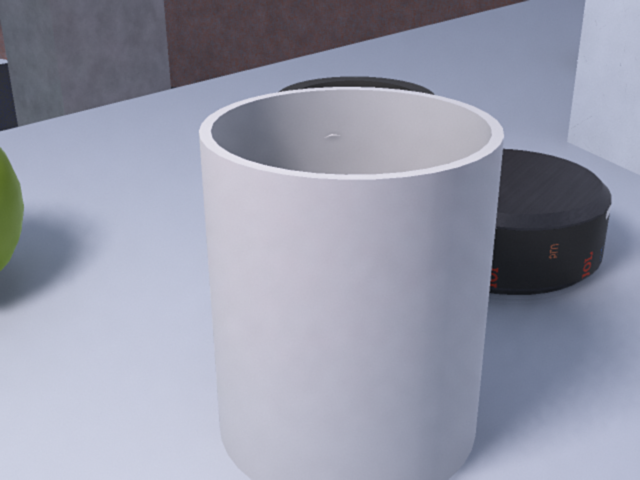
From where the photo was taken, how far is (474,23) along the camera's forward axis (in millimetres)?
846

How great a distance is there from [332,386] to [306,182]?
5.4 cm

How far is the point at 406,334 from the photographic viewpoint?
199 mm

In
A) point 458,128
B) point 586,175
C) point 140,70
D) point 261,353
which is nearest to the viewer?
point 261,353

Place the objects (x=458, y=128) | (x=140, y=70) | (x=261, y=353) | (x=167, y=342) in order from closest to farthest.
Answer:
(x=261, y=353), (x=458, y=128), (x=167, y=342), (x=140, y=70)

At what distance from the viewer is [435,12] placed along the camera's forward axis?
11.264 ft

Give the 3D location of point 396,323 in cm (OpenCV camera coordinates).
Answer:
(1.8, 2.0, 19.6)

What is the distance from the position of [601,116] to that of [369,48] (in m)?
0.31

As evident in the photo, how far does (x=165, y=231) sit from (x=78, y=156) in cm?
12.6

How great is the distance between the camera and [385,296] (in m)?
0.19

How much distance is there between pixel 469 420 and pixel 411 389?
3.3cm

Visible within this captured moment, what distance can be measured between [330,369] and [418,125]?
0.276ft

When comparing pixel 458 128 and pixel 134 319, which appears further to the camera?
pixel 134 319

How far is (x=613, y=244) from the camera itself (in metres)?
0.37

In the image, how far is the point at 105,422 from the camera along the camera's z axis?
253 millimetres

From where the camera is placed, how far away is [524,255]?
0.31 m

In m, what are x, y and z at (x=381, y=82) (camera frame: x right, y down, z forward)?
(0.040, -0.103, 0.534)

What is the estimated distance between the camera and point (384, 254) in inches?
7.39

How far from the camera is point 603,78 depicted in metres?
0.46

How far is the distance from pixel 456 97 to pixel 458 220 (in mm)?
414

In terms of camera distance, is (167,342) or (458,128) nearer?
(458,128)

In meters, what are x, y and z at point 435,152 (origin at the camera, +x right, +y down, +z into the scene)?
(0.034, -0.026, 0.244)

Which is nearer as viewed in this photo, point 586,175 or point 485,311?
point 485,311
